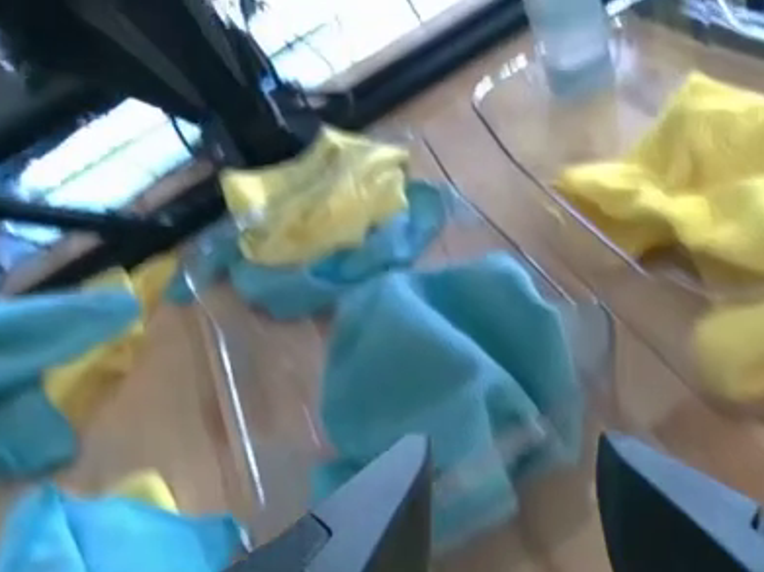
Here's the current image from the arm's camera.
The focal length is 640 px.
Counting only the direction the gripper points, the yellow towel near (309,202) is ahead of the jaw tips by 42.0 cm.
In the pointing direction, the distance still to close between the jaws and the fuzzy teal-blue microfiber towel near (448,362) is 17.4 cm.
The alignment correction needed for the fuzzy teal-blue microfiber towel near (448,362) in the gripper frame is 1.7 cm left and 5.0 cm down.
